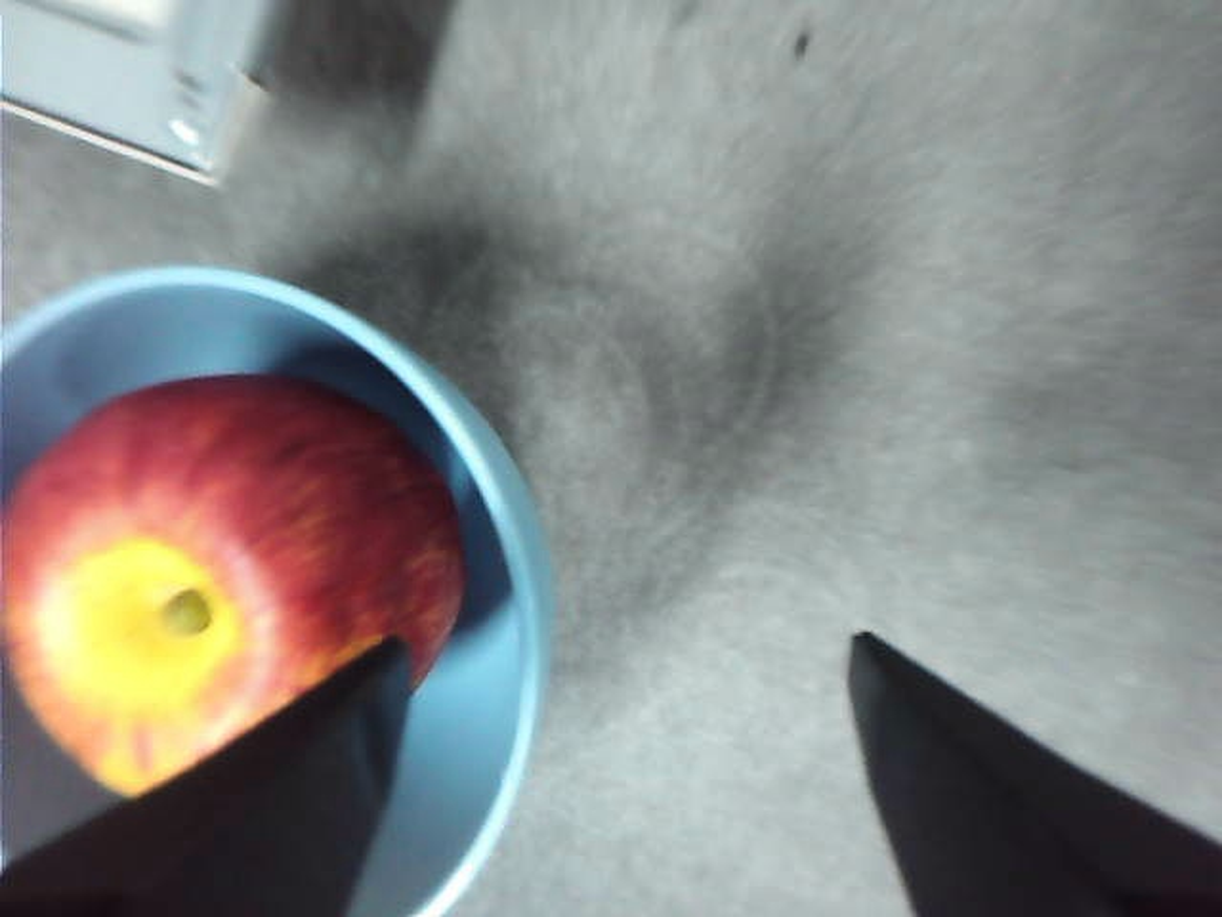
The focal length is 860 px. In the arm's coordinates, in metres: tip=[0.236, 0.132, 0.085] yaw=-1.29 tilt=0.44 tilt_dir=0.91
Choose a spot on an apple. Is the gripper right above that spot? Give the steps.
Apple: pixel (222, 535)
Where the gripper would land: (703, 593)
Offset right in the picture ≈ -0.059 m
Offset up in the picture ≈ 0.017 m
Picture right, in the arm's axes = (cos(yaw), sin(yaw)) = (cos(-1.29), sin(-1.29)) = (0.277, -0.961)
Picture up, in the arm's axes = (-sin(yaw), cos(yaw)) = (0.961, 0.277)
Move = offset right × picture right + offset up × picture up = -0.059 × (0.277, -0.961) + 0.017 × (0.961, 0.277) = (0.000, 0.061) m
Goal = tip + move = (0.236, 0.132) + (0.000, 0.061) = (0.236, 0.193) m
Length of the move = √(0.000² + 0.061²) = 0.061 m
Lined up (within 0.02 m)? 0.061 ≥ 0.02, so no
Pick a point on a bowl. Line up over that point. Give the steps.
Bowl: pixel (138, 329)
Where the gripper would land: (703, 593)
Offset right in the picture ≈ -0.094 m
Offset up in the picture ≈ 0.050 m
Picture right, in the arm's axes = (cos(yaw), sin(yaw)) = (cos(-1.29), sin(-1.29)) = (0.277, -0.961)
Picture up, in the arm's axes = (-sin(yaw), cos(yaw)) = (0.961, 0.277)
Move = offset right × picture right + offset up × picture up = -0.094 × (0.277, -0.961) + 0.050 × (0.961, 0.277) = (0.022, 0.104) m
Goal = tip + move = (0.236, 0.132) + (0.022, 0.104) = (0.258, 0.236) m
Length of the move = √(0.022² + 0.104²) = 0.106 m
Lined up already (within 0.02 m)? 0.106 ≥ 0.02, so no
